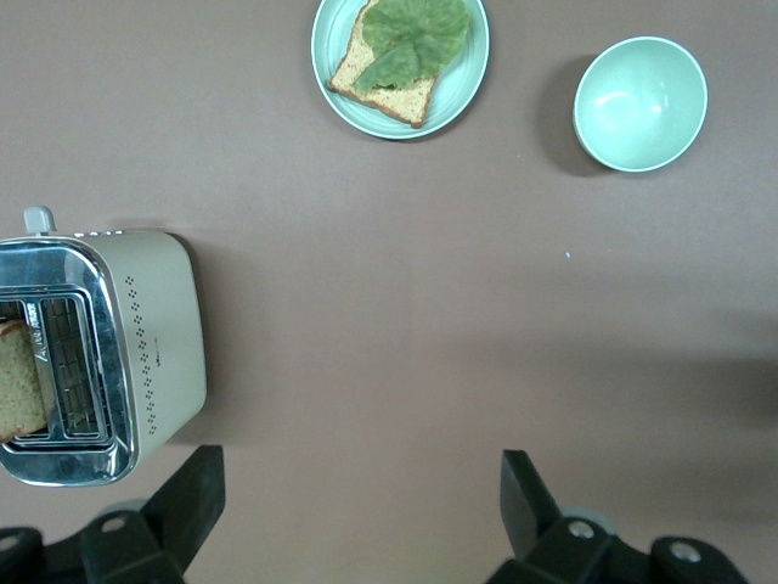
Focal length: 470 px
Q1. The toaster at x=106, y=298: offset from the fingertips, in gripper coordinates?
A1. 26.1 cm to the left, 3.6 cm up, 28.2 cm forward

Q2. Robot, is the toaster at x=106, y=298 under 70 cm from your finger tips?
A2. Yes

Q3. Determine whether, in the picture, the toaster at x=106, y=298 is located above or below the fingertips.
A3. Above

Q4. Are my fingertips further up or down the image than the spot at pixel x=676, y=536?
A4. Up

